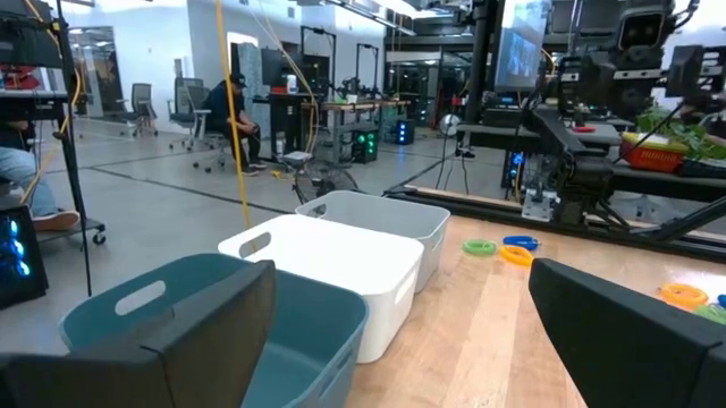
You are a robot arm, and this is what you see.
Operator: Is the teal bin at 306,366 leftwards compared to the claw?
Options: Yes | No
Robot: Yes
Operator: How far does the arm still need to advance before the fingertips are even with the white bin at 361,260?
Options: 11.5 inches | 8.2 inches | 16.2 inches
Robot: 11.5 inches
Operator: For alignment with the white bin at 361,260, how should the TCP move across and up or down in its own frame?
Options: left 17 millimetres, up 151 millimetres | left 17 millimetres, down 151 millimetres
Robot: left 17 millimetres, down 151 millimetres
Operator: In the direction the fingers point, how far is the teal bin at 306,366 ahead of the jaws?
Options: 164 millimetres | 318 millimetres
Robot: 164 millimetres
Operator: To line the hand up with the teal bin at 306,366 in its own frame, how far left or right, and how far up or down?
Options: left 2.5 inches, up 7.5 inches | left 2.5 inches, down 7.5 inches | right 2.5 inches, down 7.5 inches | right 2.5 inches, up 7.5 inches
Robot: left 2.5 inches, down 7.5 inches
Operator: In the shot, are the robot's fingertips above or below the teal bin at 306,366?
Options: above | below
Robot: above
